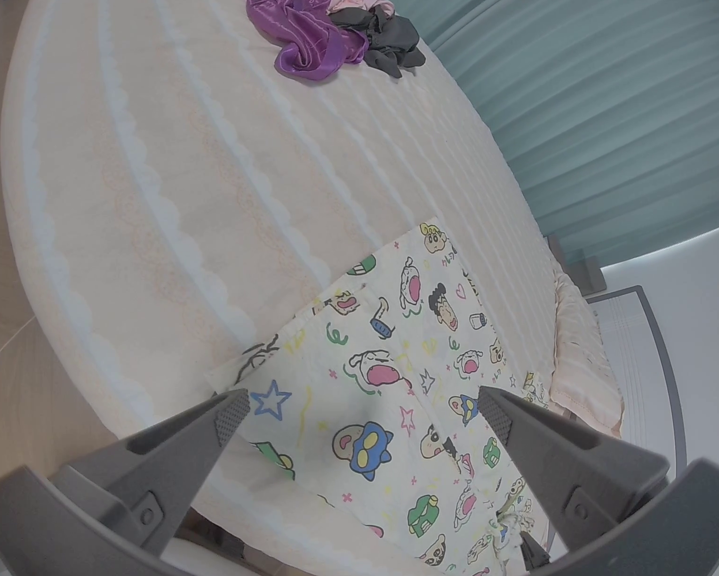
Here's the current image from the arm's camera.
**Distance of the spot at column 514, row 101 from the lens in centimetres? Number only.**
97.8

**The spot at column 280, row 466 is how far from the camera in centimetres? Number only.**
13.1

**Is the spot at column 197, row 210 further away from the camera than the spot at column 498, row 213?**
No

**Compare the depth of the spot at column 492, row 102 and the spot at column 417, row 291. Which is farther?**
spot at column 492, row 102

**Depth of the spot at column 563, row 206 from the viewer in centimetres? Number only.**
117.4

